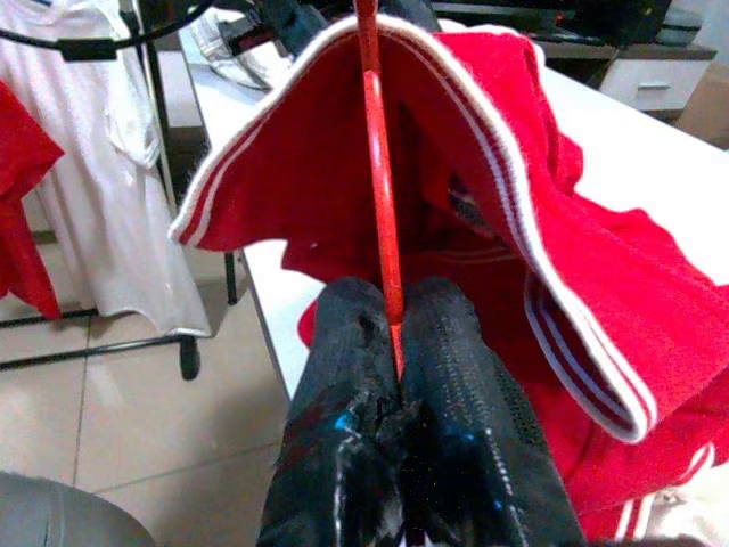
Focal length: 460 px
Q: What depth would a depth sensor at the camera report for pixel (444,57)? Reply in plain English.
A: Pixel (444,57) appears at a camera distance of 0.090 metres.
Q: Tell me which of pixel (522,195) and pixel (128,305) is more distant from the lens. Reply in plain English.
A: Of the two, pixel (522,195) and pixel (128,305), the farther is pixel (128,305).
Q: Distance from pixel (444,57) to pixel (522,195)? Reply in plain English.
A: Taking depth into account, pixel (522,195) and pixel (444,57) are 0.032 metres apart.
Q: Between pixel (139,291) and pixel (404,482), what's closest to the camera? Reply in plain English.
A: Between pixel (139,291) and pixel (404,482), the one more in the foreground is pixel (404,482).
Q: Does pixel (313,227) appear closer to the camera than pixel (416,353) in this picture?
A: No.
